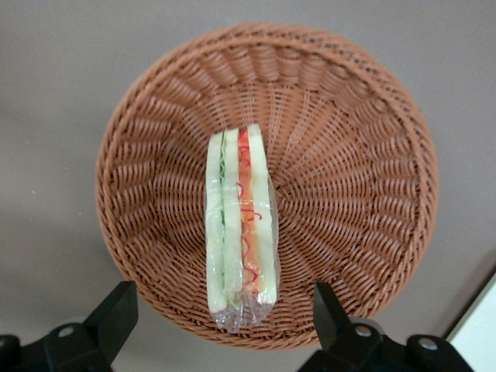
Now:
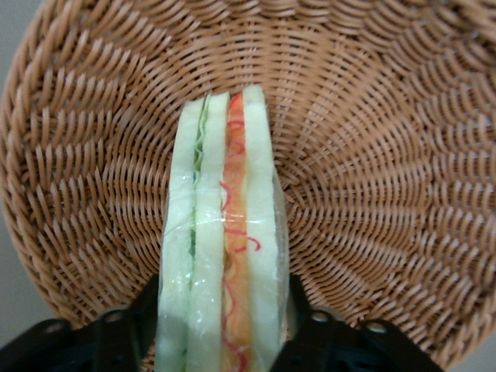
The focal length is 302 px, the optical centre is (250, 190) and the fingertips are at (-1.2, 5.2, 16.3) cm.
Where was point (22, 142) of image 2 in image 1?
[113, 163]
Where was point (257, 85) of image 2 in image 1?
[256, 123]
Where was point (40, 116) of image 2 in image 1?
[123, 147]
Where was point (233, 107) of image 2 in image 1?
[242, 137]
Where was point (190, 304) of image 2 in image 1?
[224, 249]
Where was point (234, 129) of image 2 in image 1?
[243, 151]
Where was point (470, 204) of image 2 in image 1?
[395, 193]
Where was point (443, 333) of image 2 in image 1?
[384, 279]
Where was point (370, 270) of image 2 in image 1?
[338, 242]
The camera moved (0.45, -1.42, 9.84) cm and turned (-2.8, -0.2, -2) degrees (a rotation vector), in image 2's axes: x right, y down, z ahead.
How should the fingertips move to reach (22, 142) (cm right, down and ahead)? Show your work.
Same point in image 1: (113, 163)
Lens distortion: small
Without the rotation = (113, 163) rotated by (2.8, 0.2, 2) degrees = (115, 143)
Shift in x = 115 − 22 = 93 px
Pixels from centre = 115 − 250 = -135 px
Depth = (focal length × move right − pixels from centre × move ahead) / shift = (302 × 0.45 − (-135) × 9.84) / 93 = (135.9 − (-1328.4)) / 93 = 1464.3 / 93 = 15.7 cm
Right of the camera ≈ -12.0 cm
Down from the camera ≈ -2.5 cm
From the fingertips = (right, down, depth) − fingertips = (-12.0, -2.5, 15.7) − (-1.2, 5.2, 16.3) = (-10.8, -7.7, -0.6) cm
Between the fingers? no
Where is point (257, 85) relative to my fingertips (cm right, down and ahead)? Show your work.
Same point in image 1: (256, 123)
Lens distortion: small
Without the rotation = (256, 123) rotated by (2.8, 0.2, 2) degrees = (260, 108)
Shift in y = 108 − 85 = 23 px
Pixels from centre = 108 − 190 = -82 px
Depth = (focal length × move down − pixels from centre × move ahead) / shift = (302 × (-1.42) − (-82) × 9.84) / 23 = (-428.84 − (-806.88)) / 23 = 378.04 / 23 = 16.4 cm
Right of the camera = (x − centre x) × depth / focal length = (257 − 250) × 16.4 / 302 = 0.4 cm
Down from the camera = (y − centre y) × depth / focal length = (85 − 190) × 16.4 / 302 = -5.7 cm
From the fingertips = (right, down, depth) − fingertips = (0.4, -5.7, 16.4) − (-1.2, 5.2, 16.3) = (1.6, -10.9, 0.1) cm
Between the fingers? no
